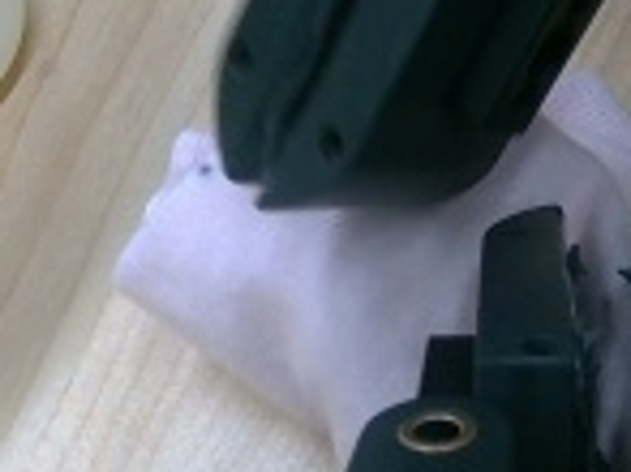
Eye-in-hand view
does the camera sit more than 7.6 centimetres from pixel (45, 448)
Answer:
yes
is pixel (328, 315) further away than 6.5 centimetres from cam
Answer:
yes
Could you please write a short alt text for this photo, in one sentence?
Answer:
A dark robot gripper is positioned over a piece of pale fabric on a wooden surface.
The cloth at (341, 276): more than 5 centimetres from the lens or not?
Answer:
yes
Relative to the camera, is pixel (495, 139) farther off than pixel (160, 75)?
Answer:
no
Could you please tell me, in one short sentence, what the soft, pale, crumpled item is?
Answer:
It is a piece of fabric, such as a cloth or a small garment.
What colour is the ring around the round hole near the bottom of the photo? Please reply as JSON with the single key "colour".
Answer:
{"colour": "gold"}
